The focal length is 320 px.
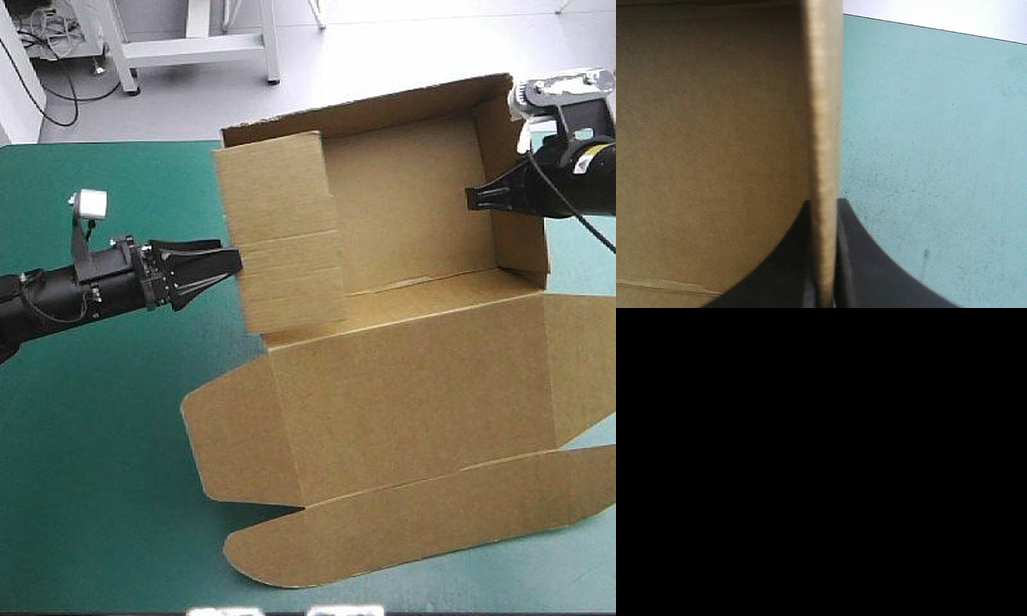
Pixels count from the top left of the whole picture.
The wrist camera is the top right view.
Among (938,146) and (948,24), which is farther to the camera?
(948,24)

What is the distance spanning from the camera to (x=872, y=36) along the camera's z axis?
52.6cm

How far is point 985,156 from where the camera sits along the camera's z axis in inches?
16.81

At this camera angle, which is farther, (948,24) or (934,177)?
(948,24)

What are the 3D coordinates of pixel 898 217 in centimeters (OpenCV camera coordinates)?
(9.7, 9.8, 39.7)

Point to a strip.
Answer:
(823, 141)

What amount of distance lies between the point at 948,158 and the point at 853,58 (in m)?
0.210

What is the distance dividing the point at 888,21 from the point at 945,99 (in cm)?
17.1

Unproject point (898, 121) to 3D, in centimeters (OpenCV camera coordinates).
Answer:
(11.2, -2.6, 45.6)

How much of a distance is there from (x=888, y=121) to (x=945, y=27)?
20.1cm

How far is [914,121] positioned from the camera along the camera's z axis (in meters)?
0.455

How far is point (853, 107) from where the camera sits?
469 mm

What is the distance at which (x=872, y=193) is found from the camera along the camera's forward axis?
41.2cm

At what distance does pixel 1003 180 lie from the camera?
41.2cm

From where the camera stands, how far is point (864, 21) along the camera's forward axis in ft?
1.774

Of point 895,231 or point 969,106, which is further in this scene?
point 969,106

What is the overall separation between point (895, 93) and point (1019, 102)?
17.5 cm

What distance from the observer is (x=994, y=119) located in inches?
17.74
